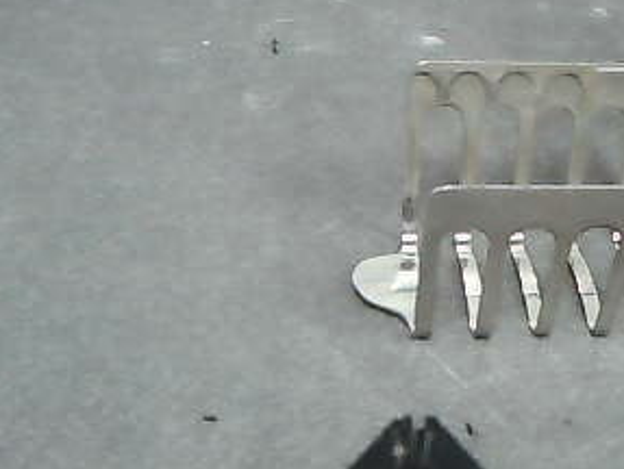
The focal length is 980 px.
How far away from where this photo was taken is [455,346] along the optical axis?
0.983ft

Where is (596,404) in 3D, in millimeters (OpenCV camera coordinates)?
(82, 49, 277)

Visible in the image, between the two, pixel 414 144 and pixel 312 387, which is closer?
pixel 312 387

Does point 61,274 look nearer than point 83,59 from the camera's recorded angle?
Yes

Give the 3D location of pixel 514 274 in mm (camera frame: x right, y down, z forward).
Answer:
(68, 14, 327)

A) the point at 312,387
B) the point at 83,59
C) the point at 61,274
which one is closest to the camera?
the point at 312,387

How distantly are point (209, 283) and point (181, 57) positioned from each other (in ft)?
0.572

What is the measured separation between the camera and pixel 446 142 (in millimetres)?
402

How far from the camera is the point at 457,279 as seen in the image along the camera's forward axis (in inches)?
12.76

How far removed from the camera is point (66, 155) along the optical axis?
0.395m

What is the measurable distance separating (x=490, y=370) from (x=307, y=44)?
0.238 meters

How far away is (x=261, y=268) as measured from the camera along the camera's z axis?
0.334 metres

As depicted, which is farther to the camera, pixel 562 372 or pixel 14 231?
pixel 14 231

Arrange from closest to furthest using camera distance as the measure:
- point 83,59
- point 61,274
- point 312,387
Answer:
point 312,387, point 61,274, point 83,59

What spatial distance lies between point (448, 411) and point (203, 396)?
0.229ft

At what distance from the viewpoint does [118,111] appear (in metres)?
0.426

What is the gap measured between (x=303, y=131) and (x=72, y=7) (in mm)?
174

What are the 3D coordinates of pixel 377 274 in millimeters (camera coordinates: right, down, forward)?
(22, 13, 326)

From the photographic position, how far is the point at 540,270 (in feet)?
1.080

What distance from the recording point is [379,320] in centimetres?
31.0

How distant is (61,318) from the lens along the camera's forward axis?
0.314 m

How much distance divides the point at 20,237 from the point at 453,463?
0.868ft

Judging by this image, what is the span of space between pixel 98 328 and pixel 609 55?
0.951ft
